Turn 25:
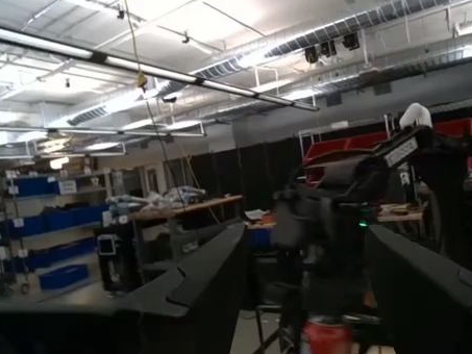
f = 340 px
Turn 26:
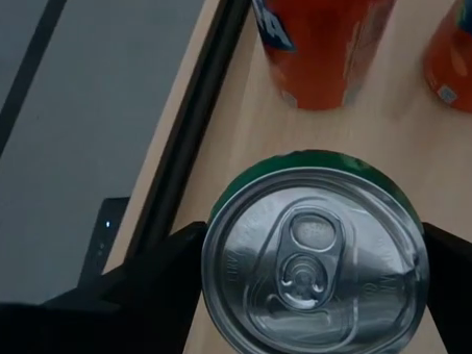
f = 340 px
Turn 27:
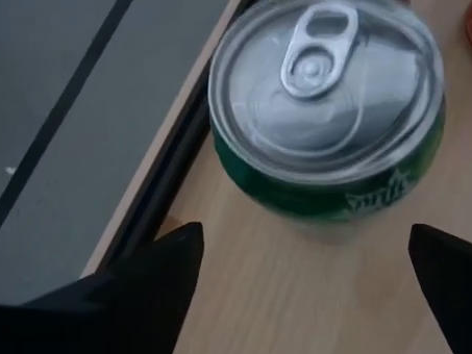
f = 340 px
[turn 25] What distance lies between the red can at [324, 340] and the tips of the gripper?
Around 0.326 metres to the red can at [324, 340].
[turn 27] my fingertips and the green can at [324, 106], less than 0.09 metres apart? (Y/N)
Y
